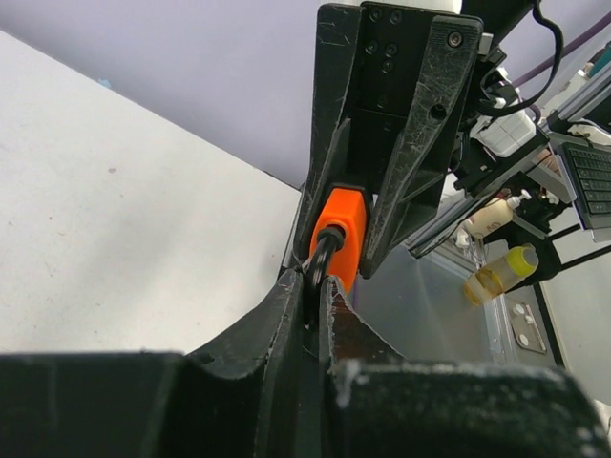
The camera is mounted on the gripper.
**What is the distance between the camera and the spot at pixel (557, 279)?**
~2649 millimeters

**Compare the depth of the spot at pixel (452, 264) and the spot at pixel (345, 72); which is closer to the camera?**
The spot at pixel (345, 72)

**Checking: how far is the spot at pixel (399, 314) from the spot at pixel (270, 340)?**
~772 millimeters

**In this picture, how far from the camera is the spot at pixel (284, 263)?**
~743 millimeters

